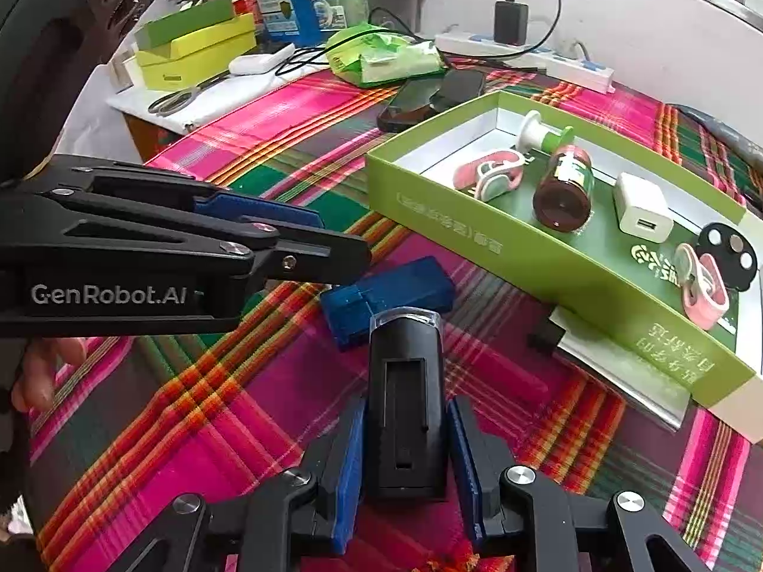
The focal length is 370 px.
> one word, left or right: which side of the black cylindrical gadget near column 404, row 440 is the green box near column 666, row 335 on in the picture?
Right
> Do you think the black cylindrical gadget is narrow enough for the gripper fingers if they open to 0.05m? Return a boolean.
True
